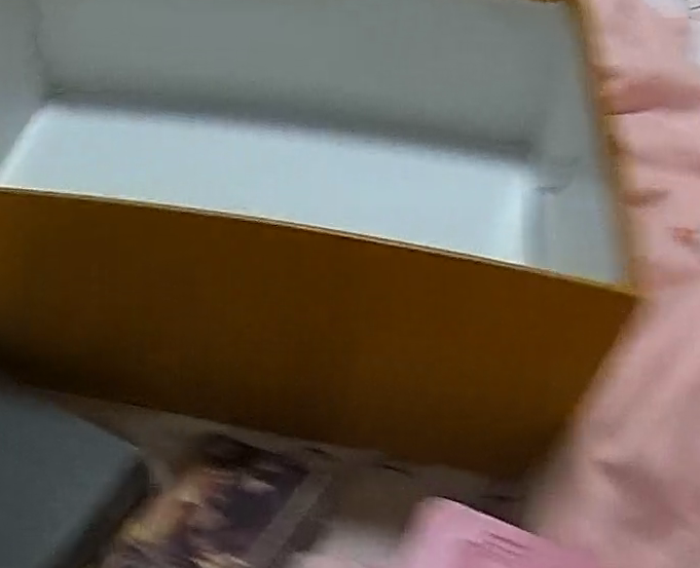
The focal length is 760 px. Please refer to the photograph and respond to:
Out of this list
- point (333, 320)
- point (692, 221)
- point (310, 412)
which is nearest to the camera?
point (333, 320)

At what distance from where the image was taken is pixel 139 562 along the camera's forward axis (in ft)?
0.844

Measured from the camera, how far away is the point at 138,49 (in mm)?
430

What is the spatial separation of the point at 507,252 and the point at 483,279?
16.4 centimetres

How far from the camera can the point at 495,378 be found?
0.268m

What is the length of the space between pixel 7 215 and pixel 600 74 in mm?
237

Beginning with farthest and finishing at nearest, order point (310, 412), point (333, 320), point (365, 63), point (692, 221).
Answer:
point (365, 63) → point (692, 221) → point (310, 412) → point (333, 320)

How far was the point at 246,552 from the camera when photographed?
25.8 cm

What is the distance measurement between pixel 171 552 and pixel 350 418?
0.088 meters

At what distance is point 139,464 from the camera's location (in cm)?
26.7

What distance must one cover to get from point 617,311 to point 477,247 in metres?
0.164

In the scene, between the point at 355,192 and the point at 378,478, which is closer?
the point at 378,478

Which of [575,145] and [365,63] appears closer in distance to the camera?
[575,145]

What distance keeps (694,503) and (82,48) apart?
1.307ft

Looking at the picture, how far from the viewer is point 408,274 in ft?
0.777

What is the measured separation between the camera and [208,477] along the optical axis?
28.6cm

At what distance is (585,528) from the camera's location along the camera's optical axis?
267mm

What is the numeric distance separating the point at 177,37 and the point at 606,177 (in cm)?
26.2

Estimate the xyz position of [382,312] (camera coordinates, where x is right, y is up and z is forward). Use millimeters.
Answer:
(11, -9, 253)

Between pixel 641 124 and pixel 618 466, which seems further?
pixel 641 124

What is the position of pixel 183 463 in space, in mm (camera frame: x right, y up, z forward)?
(-66, -71, 296)

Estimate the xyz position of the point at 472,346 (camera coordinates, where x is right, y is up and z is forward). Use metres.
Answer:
(0.041, -0.020, 0.257)

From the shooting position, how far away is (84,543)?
0.246m
